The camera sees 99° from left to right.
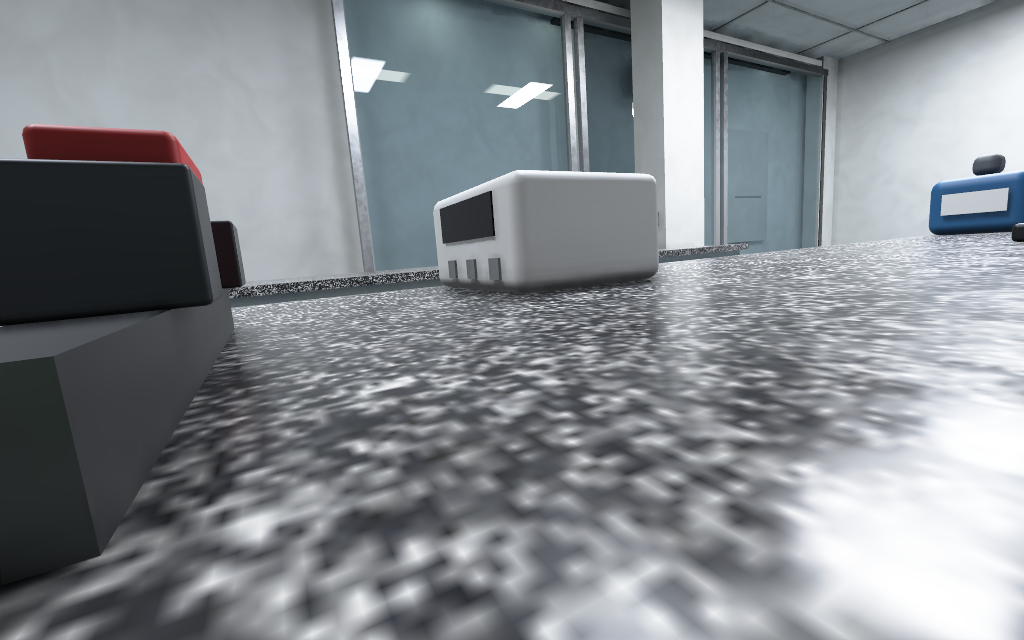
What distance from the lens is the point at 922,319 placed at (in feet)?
0.83

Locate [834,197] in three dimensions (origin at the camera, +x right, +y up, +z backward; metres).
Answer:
(4.972, 1.889, -6.738)

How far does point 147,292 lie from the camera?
0.587 feet

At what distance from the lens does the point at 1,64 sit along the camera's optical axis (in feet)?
8.72

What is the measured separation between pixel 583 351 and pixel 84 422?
193mm

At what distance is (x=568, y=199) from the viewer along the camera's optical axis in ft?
1.90

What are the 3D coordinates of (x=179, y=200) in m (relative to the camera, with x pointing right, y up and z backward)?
(-0.138, 0.049, -0.181)

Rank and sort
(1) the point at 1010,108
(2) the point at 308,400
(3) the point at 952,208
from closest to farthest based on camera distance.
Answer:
(2) the point at 308,400, (3) the point at 952,208, (1) the point at 1010,108

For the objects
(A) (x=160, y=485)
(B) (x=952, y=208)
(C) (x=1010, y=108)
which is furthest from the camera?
(C) (x=1010, y=108)

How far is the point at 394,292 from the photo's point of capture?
2.598 ft

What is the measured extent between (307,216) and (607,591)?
12.967 feet

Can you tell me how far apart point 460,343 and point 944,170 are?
7.98m

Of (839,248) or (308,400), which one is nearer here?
(308,400)

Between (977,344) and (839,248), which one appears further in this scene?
(839,248)

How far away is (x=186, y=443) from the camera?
147 millimetres

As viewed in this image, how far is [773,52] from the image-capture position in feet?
18.60

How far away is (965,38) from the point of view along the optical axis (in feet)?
17.41

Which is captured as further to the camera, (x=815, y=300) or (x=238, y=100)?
(x=238, y=100)

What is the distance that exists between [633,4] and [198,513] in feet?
17.08

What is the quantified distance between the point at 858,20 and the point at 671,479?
7585mm

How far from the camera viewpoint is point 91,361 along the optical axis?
9.9 centimetres

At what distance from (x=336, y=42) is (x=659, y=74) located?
2.77 metres

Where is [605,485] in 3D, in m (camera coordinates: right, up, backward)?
(0.022, -0.039, -0.102)
